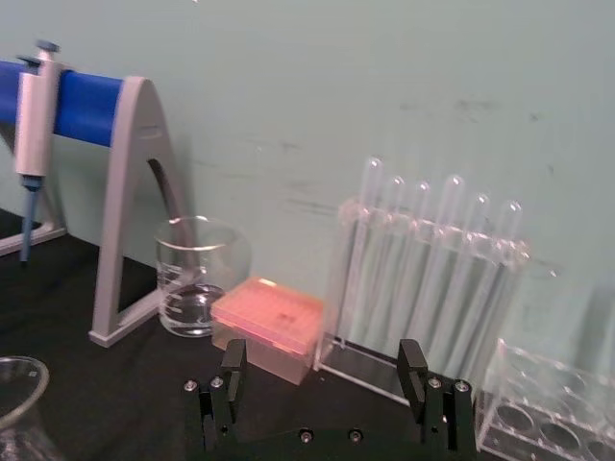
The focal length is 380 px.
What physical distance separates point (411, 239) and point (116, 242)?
0.297m

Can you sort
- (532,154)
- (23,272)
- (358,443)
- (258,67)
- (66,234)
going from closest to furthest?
(358,443), (532,154), (258,67), (23,272), (66,234)

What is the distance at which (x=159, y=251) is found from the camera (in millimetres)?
399

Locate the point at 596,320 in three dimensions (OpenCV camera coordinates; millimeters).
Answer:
(263, 81, 338)

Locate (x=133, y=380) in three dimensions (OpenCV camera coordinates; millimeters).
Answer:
(-167, 146, 365)

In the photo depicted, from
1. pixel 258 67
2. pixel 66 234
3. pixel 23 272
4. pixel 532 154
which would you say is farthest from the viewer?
pixel 66 234

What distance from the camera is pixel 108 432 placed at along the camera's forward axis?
1.028 ft

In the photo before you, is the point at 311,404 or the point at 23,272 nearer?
the point at 311,404

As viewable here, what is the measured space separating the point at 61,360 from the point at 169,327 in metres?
0.107

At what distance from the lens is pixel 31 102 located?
0.377 meters

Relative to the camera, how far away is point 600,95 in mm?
286

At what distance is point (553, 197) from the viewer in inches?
12.62

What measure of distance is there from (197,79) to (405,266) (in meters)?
0.315

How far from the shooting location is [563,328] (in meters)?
0.352

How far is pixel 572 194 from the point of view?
315 mm

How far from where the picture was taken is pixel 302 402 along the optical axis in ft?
1.198

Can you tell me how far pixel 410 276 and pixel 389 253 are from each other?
32 millimetres

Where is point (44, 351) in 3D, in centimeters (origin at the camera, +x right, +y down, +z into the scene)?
(-26.8, 12.5, 38.6)

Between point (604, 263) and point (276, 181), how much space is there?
1.056ft

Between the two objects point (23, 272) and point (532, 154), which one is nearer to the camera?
point (532, 154)

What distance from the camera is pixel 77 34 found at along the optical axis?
488mm

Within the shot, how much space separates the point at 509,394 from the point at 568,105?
24.2cm

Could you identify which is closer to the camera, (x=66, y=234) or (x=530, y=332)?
(x=530, y=332)
